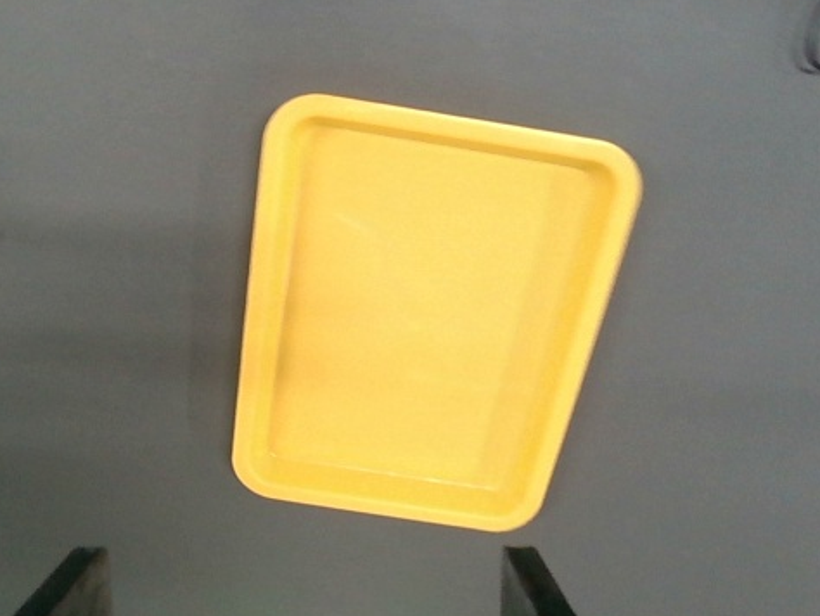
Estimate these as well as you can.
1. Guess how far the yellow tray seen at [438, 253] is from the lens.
~51.7 centimetres.
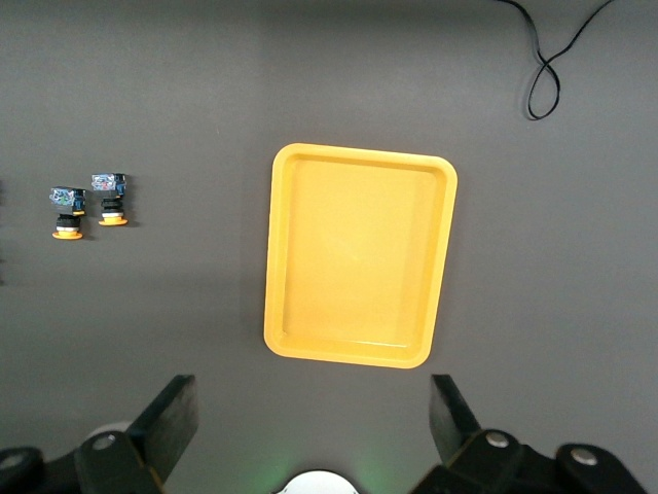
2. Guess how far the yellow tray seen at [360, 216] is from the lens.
~61.0 centimetres.
